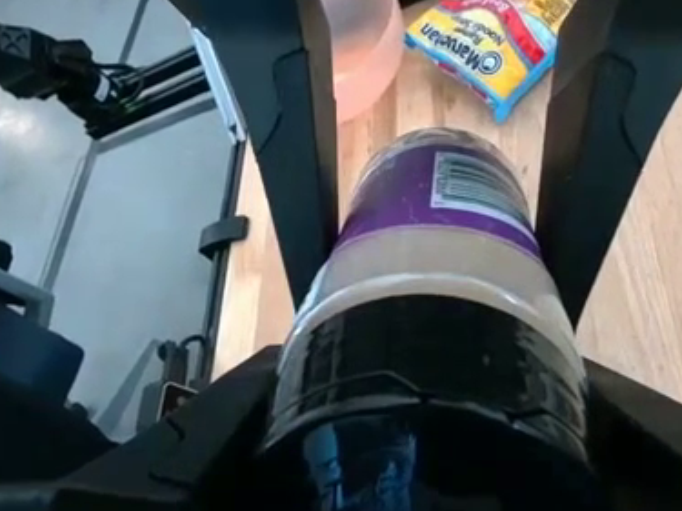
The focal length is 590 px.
Could you check which is nearer to the camera, the surface at (144, 190) or the surface at (528, 31)?
Answer: the surface at (528, 31)
Compared with the surface at (579, 364), is the surface at (8, 288) closer to the camera?
Answer: no
How far are the surface at (579, 364) and the surface at (528, 31) from each other, in inches?
Answer: about 18.4 inches
depth from camera for the surface at (253, 66)
In inches, please.
Answer: about 3.9 inches
